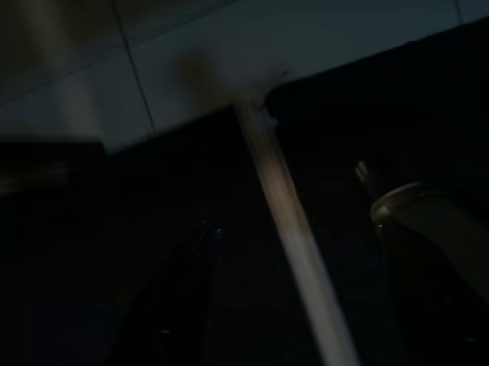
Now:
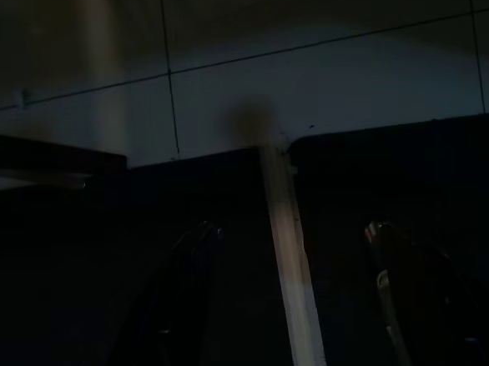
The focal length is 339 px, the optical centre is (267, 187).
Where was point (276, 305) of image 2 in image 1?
[282, 260]
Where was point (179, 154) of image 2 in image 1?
[155, 130]
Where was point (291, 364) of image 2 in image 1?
[307, 313]
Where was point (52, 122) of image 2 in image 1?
[20, 122]
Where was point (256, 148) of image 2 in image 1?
[232, 108]
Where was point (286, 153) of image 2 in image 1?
[263, 107]
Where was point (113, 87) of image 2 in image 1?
[72, 72]
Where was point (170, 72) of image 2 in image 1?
[128, 46]
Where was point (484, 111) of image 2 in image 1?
[461, 22]
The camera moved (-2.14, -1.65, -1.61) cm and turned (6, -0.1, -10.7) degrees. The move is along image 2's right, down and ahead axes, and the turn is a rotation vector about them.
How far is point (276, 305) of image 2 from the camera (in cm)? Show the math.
In image 1: (282, 260)
Lens distortion: small
With the camera's turn undone = (282, 260) rotated by (-6, 0.1, 10.7) degrees = (265, 300)
Shift in x = 265 − 276 = -11 px
Pixels from centre = 265 − 267 = -2 px
Depth = (focal length × move right − pixels from centre × move ahead) / shift = (339 × (-2.14) − (-2) × (-1.61)) / (-11) = (-725.46 − 3.22) / (-11) = -728.68 / (-11) = 66.2 cm
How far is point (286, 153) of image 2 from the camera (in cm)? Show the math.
In image 1: (263, 107)
Lens distortion: small
With the camera's turn undone = (263, 107) rotated by (-6, 0.1, 10.7) degrees = (275, 144)
Shift in x = 275 − 286 = -11 px
Pixels from centre = 275 − 267 = 8 px
Depth = (focal length × move right − pixels from centre × move ahead) / shift = (339 × (-2.14) − 8 × (-1.61)) / (-11) = (-725.46 − (-12.88)) / (-11) = -712.58 / (-11) = 64.8 cm
